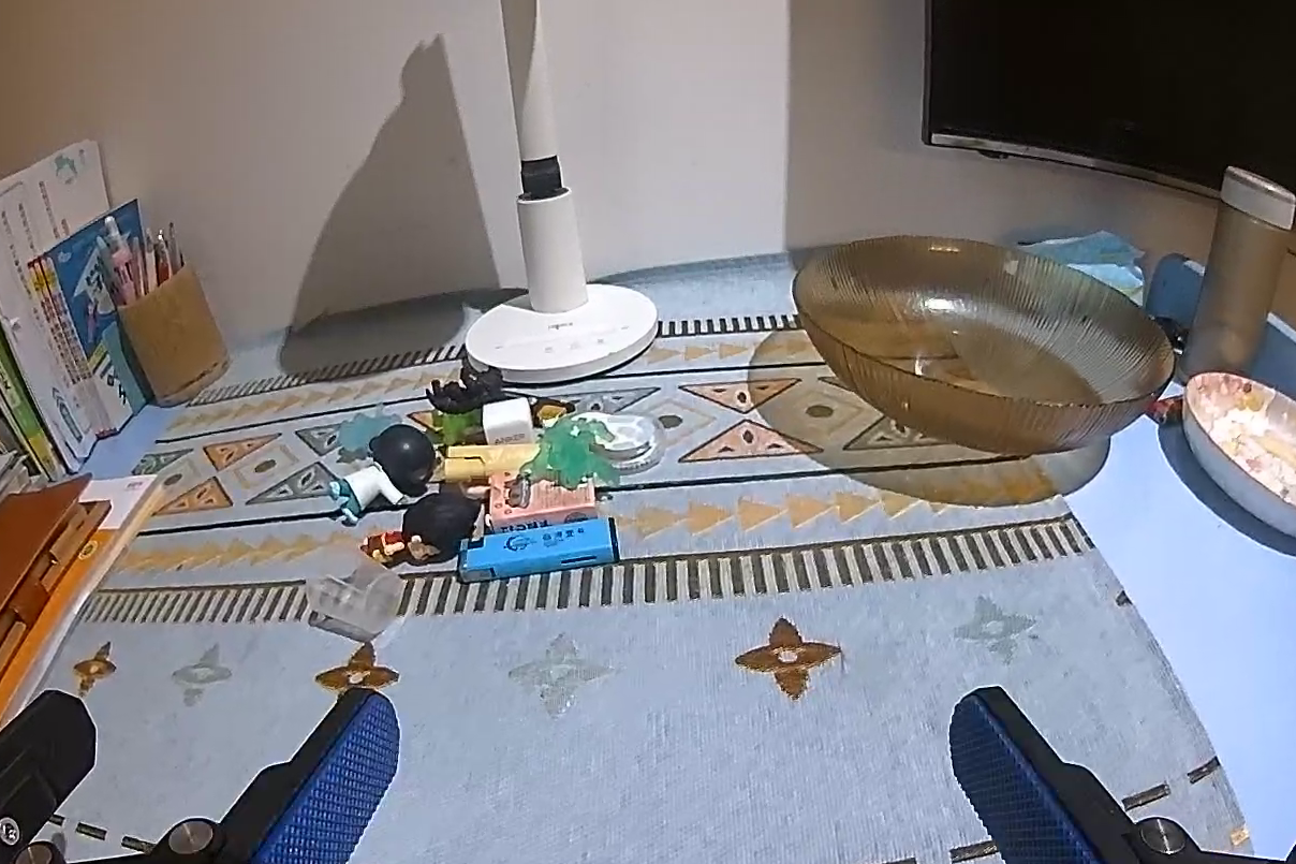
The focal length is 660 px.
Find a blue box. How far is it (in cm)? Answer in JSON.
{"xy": [540, 548], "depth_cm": 32.5}
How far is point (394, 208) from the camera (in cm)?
53.6
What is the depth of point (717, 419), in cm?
42.6
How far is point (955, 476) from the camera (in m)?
0.366
